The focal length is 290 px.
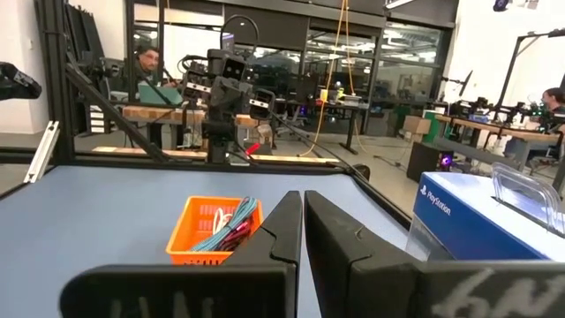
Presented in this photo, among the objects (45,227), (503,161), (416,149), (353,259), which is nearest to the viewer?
(353,259)

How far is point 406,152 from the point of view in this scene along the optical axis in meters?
4.549

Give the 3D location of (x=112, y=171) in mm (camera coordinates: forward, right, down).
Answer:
(657, -387, 35)

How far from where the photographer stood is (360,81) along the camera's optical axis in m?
4.881

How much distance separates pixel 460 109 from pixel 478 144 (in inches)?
20.57

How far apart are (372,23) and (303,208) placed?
524.6 centimetres

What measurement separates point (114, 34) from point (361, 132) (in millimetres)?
4184

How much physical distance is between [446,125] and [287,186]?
3.632m

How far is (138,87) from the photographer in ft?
5.878

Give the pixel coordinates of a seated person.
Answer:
(146, 67)

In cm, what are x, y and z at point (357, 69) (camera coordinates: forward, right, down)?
(481.0, 129.5, -146.5)

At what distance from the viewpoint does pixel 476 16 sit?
4.510 metres

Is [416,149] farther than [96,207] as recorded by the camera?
Yes

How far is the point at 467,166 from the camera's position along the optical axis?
11.184ft

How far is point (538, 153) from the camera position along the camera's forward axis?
281.9 cm

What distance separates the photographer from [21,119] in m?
3.330

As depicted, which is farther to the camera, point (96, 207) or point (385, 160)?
point (385, 160)

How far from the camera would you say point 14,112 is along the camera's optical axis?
3.294 metres
